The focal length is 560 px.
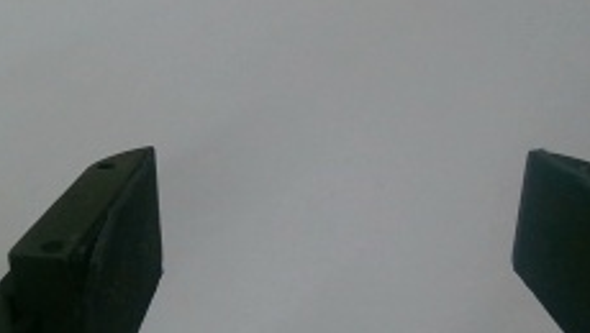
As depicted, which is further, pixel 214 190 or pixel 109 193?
pixel 214 190

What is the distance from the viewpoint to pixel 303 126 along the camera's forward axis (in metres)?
0.268

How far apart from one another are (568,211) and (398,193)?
17.1cm

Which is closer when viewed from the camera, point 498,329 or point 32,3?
point 498,329

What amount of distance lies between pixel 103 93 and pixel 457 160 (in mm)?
173

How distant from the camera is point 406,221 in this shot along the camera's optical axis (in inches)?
10.04

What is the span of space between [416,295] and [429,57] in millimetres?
135

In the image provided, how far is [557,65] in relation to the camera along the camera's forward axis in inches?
12.82

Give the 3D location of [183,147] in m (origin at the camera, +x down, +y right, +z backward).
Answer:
(-0.009, -0.050, -0.249)

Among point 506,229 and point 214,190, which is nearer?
point 214,190

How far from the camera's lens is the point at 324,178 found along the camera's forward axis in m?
0.257

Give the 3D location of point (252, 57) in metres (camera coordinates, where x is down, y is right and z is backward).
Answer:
(-0.055, -0.021, -0.281)

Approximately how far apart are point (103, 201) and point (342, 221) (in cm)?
17.5

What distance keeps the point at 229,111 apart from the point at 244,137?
16mm

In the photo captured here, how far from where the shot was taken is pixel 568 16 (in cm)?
34.7

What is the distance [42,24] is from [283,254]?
0.160m

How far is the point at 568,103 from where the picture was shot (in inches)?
12.32

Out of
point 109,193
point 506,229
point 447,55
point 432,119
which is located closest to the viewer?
point 109,193

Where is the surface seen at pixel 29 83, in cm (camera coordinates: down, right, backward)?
(-3.8, -12.0, -24.9)

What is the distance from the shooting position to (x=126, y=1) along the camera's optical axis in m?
0.282

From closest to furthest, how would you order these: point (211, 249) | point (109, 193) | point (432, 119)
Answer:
point (109, 193)
point (211, 249)
point (432, 119)

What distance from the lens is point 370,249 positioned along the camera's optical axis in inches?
9.63

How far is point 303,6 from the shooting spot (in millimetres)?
306
